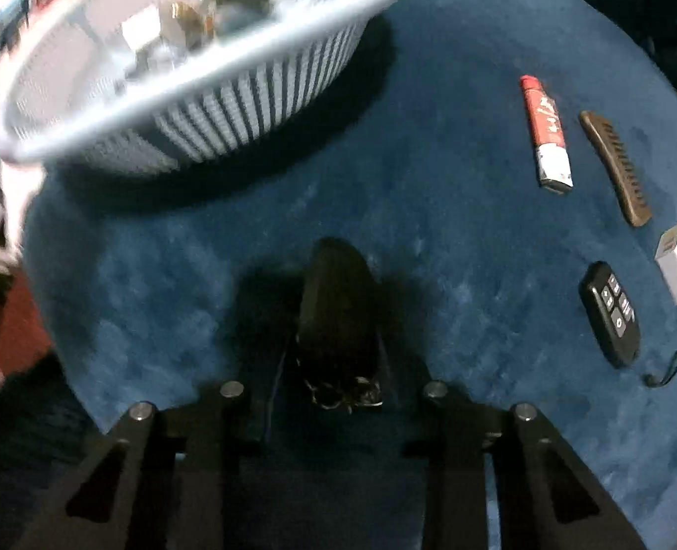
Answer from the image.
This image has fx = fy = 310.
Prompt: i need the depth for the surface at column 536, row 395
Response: ~0.106 m

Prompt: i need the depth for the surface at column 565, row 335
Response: ~0.112 m

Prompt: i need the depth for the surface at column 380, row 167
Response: ~0.125 m

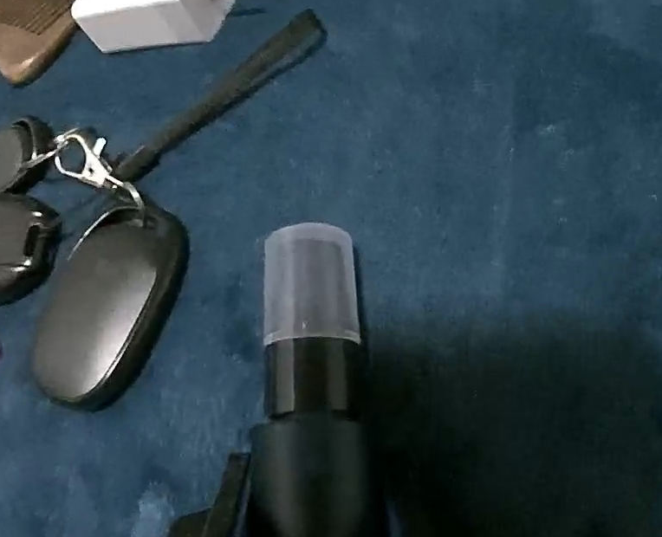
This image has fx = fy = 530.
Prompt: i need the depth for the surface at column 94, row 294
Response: ~0.127 m

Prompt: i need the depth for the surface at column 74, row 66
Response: ~0.171 m

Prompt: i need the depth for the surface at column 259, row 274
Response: ~0.126 m

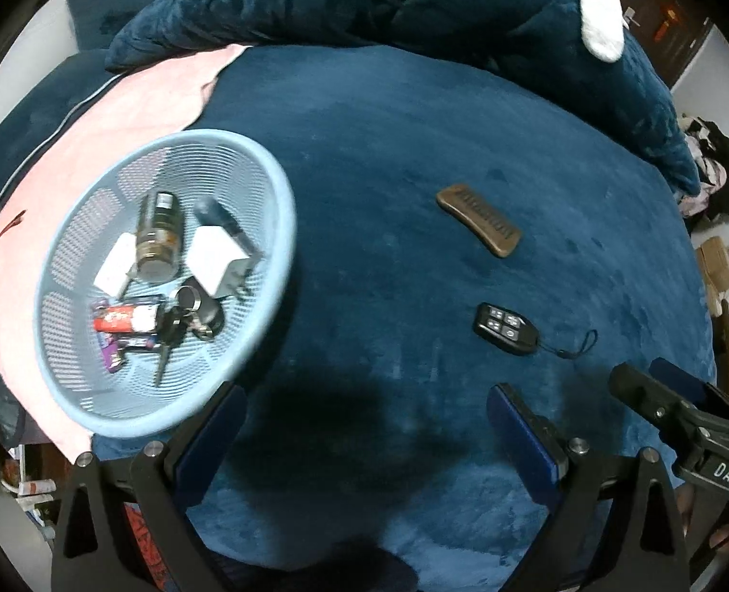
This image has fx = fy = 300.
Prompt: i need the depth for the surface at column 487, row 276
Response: ~0.252 m

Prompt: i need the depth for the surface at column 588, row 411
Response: ~0.206 m

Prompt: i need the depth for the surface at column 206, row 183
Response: ~0.241 m

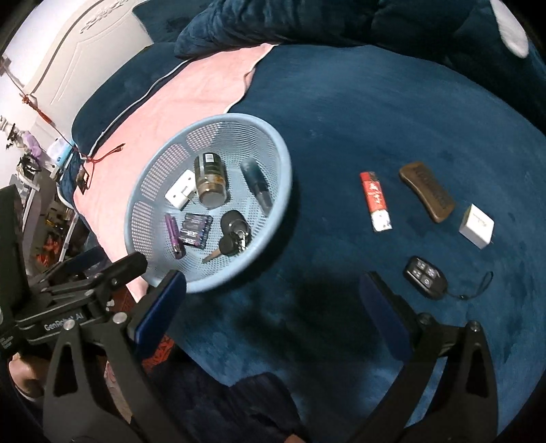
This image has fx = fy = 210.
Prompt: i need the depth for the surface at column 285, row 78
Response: ~0.405 m

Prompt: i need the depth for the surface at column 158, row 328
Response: ~0.072 m

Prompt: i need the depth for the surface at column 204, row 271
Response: ~0.271 m

